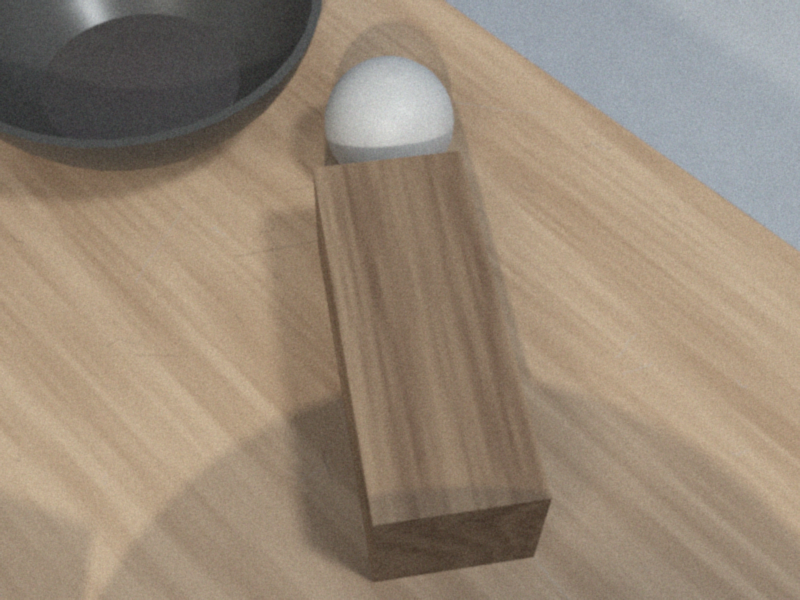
Comparing the block with the ball, the nearer to the camera is the block.
The real width of the ball is roughly four centimetres.
